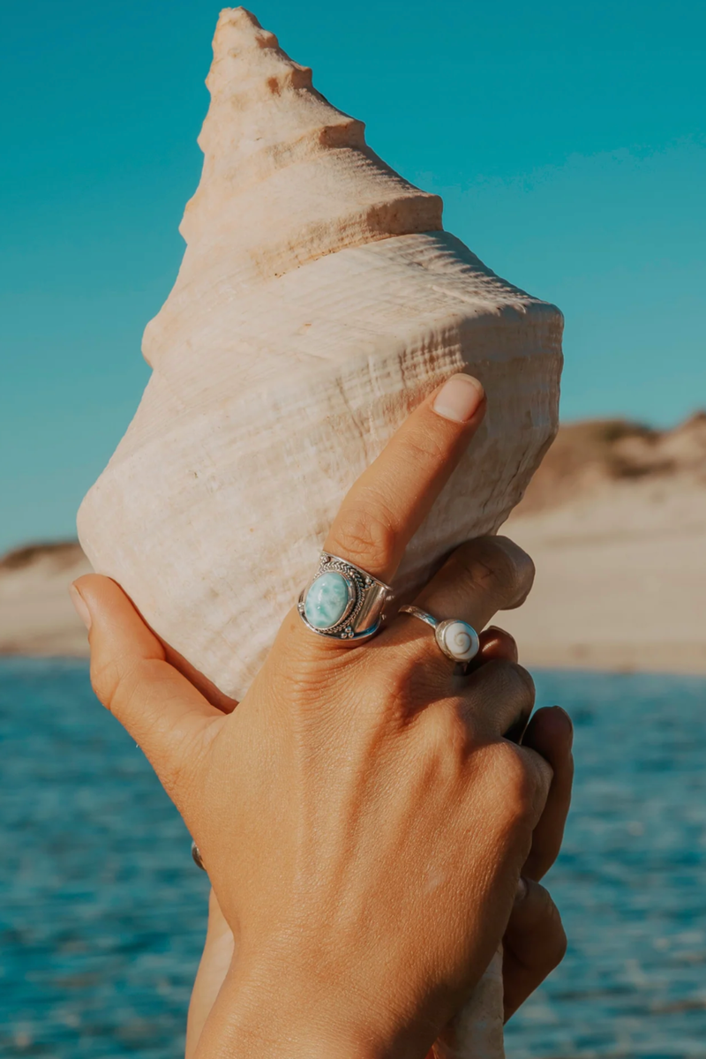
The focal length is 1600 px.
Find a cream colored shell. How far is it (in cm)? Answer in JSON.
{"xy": [301, 371], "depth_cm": 47.3}
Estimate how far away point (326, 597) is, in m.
0.451
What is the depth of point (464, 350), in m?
0.481
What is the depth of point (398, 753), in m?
0.455
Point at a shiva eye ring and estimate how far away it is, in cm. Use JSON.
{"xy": [449, 634], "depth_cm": 46.6}
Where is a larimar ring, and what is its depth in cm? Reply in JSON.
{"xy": [343, 600], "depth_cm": 45.0}
